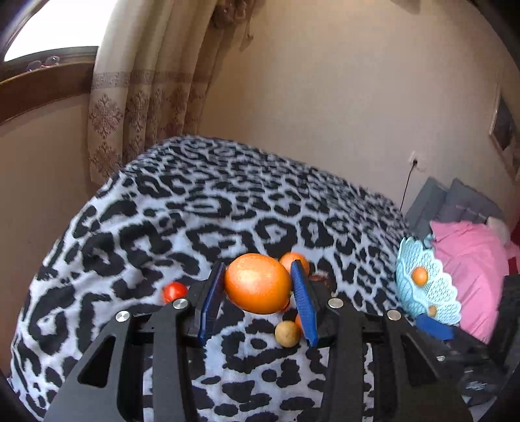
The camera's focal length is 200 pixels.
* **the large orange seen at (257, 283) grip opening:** 3.9 cm
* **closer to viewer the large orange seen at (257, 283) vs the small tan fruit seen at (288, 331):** The large orange
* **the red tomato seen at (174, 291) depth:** 16.7 cm
